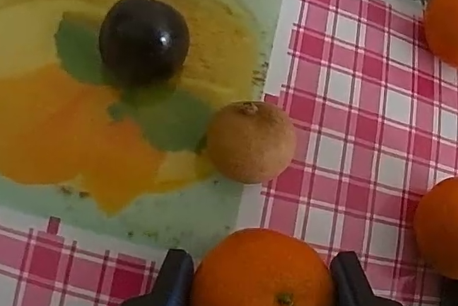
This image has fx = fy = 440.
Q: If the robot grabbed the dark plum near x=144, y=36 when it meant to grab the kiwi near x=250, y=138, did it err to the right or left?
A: left
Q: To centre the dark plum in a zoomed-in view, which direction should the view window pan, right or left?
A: left
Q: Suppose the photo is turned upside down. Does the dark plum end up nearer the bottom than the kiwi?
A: yes
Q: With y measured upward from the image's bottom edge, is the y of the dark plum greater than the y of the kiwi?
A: yes
